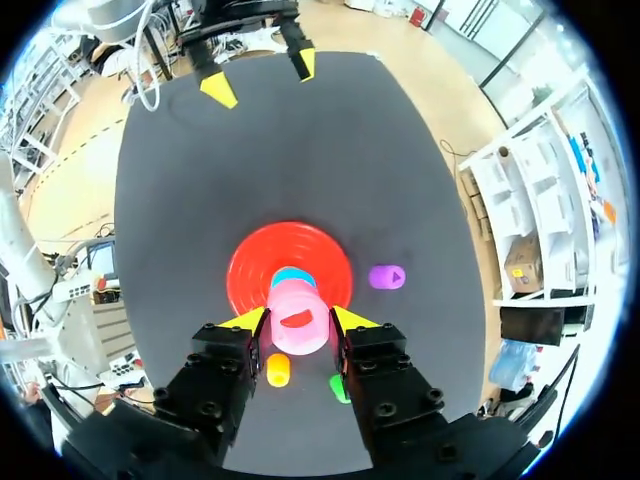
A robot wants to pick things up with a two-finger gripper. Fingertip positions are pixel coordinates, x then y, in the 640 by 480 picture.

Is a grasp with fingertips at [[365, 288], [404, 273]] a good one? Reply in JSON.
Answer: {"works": true}

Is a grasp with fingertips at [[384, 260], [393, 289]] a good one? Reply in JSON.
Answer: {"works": true}

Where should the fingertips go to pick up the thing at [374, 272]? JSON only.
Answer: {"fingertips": [[382, 295], [385, 259]]}

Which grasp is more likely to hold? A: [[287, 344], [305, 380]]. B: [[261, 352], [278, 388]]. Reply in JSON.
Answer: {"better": "B", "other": "slips"}

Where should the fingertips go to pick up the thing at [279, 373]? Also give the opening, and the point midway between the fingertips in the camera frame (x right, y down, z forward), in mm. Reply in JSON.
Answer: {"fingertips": [[260, 366], [297, 367]], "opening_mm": 51, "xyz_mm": [-39, 183, 247]}

